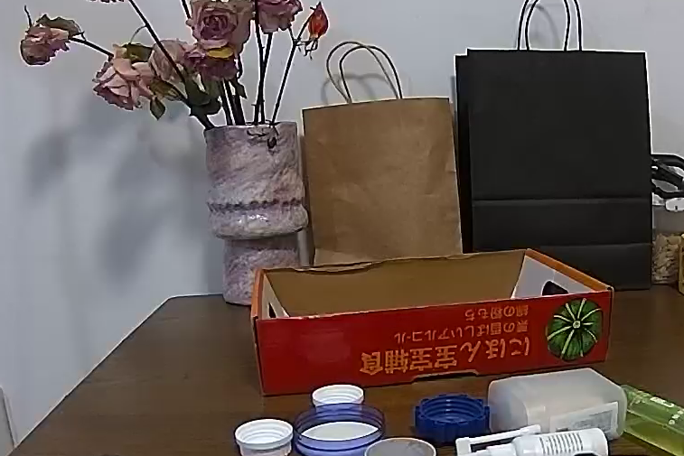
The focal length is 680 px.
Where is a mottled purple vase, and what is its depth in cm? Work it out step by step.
Location: (254, 165)
Edges: (211, 218), (304, 207)
Apparent size = √((304 - 211)² + (218 - 207)²) = 94 px
Real size ≈ 12.5 cm
Depth = focal length · real size / apparent size = 680 · 12.5 / 94 = 90.4 cm
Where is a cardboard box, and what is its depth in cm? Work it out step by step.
Location: (399, 321)
Edges: (253, 333), (611, 304)
Apparent size = √((611 - 253)² + (333 - 304)²) = 359 px
Real size ≈ 32.7 cm
Depth = focal length · real size / apparent size = 680 · 32.7 / 359 = 61.9 cm
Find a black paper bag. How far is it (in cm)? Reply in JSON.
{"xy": [556, 153], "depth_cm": 84.8}
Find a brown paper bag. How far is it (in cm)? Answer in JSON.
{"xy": [379, 165], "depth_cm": 90.6}
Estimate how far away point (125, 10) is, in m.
0.917
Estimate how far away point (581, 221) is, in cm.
86.2
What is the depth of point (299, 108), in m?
0.951
